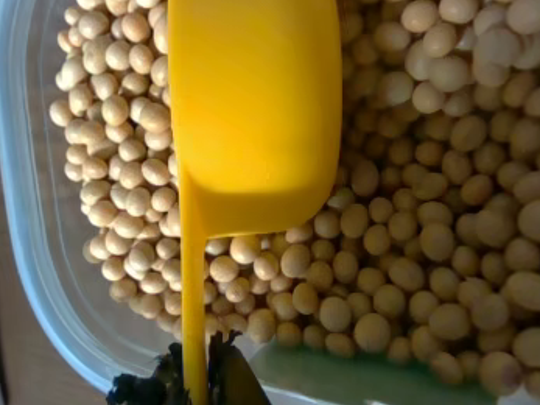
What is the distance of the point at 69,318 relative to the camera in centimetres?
12.4

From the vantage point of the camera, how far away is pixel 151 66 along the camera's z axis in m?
0.114

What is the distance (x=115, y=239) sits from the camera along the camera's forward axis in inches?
5.09

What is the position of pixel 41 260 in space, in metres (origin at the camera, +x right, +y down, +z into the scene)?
(-0.060, 0.015, 0.126)

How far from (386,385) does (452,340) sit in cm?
1.5

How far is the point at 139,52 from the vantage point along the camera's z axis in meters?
0.114

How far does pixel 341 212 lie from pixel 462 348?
0.112ft

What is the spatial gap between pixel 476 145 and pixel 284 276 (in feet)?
0.153

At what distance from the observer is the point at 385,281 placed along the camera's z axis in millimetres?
107

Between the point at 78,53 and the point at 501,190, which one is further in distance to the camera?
the point at 78,53

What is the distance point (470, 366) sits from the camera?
9.7 cm

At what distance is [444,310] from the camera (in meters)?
0.099

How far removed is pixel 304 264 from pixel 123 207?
0.159 ft

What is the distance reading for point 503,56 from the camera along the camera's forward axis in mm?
91

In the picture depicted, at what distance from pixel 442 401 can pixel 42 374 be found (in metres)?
0.231

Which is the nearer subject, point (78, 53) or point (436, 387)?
point (436, 387)

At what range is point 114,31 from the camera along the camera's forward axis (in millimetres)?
117

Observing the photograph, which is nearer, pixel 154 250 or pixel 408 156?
pixel 408 156

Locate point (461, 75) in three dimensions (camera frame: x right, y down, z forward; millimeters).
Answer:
(33, -22, 95)

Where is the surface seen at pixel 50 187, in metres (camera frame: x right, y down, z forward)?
(-0.058, -0.004, 0.128)

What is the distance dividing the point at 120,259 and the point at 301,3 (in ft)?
0.263
